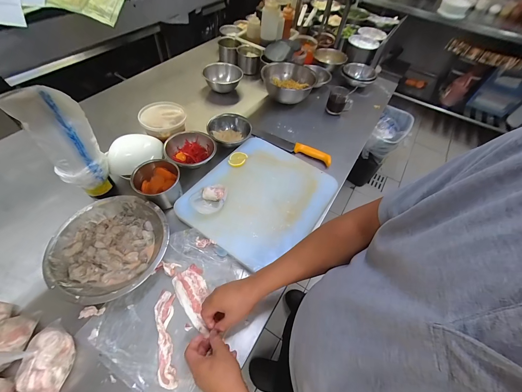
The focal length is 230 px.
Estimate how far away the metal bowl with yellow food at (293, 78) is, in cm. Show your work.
Opposite edges: (261, 78), (316, 78)
True span ≈ 23.9 cm
Span in pixels = 316 - 261 = 55 px
Distance = focal length * true span / span in pixels = 230 * 23.9 / 55 = 99.9 cm
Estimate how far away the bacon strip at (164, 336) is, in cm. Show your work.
Opposite edges: (164, 291), (167, 389)
True span ≈ 20.4 cm
Span in pixels = sqrt((167 - 164)^2 + (389 - 291)^2) = 98 px
Distance = focal length * true span / span in pixels = 230 * 20.4 / 98 = 47.9 cm
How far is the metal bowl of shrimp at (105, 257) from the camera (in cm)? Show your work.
Opposite edges: (45, 250), (165, 250)
True span ≈ 28.6 cm
Span in pixels = 165 - 45 = 120 px
Distance = focal length * true span / span in pixels = 230 * 28.6 / 120 = 54.8 cm
